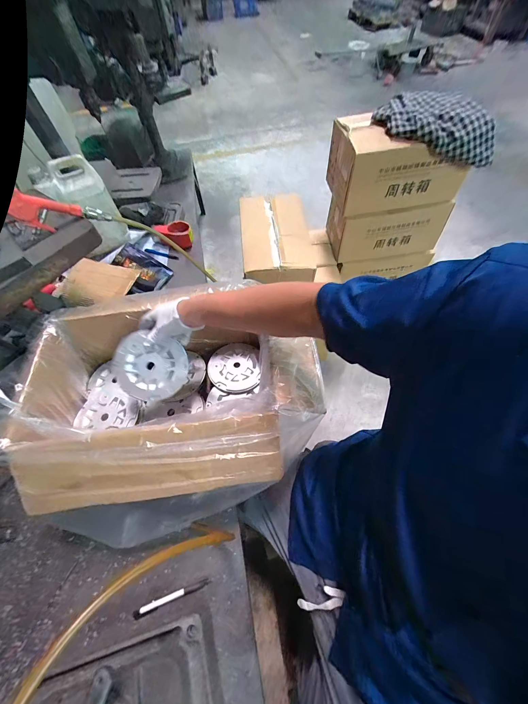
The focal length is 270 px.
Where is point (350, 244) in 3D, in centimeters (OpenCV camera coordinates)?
(36.0, -45.0, 110.5)

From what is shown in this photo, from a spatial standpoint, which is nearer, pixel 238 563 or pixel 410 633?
pixel 410 633

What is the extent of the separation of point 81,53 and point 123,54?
544mm

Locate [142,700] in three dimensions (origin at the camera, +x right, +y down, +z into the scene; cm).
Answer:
(-17.3, 49.7, 37.8)

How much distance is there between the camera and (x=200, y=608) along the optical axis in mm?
471

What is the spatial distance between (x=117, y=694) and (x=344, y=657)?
0.34 metres

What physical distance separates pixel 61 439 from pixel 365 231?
113.4 cm

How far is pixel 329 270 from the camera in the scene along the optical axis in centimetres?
119.8

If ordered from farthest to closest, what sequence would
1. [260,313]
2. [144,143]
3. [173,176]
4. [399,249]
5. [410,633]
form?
[173,176] → [144,143] → [399,249] → [260,313] → [410,633]

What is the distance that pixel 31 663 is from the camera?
44.8 centimetres

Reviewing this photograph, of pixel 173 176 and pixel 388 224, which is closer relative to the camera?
pixel 388 224

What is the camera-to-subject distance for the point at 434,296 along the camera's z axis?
0.716 ft

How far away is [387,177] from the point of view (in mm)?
877

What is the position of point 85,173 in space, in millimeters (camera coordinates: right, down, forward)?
(-515, -516, 765)

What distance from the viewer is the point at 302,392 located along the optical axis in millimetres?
475

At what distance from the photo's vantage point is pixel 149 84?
1.42 meters

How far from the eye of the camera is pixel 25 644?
0.46 meters

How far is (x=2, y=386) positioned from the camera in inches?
17.76

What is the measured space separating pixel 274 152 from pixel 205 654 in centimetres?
289.0

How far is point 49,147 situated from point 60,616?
1.47m

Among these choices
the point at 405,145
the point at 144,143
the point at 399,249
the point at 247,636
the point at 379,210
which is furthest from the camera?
the point at 144,143

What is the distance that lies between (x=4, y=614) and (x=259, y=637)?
1.912ft

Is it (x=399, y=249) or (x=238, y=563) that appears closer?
(x=238, y=563)
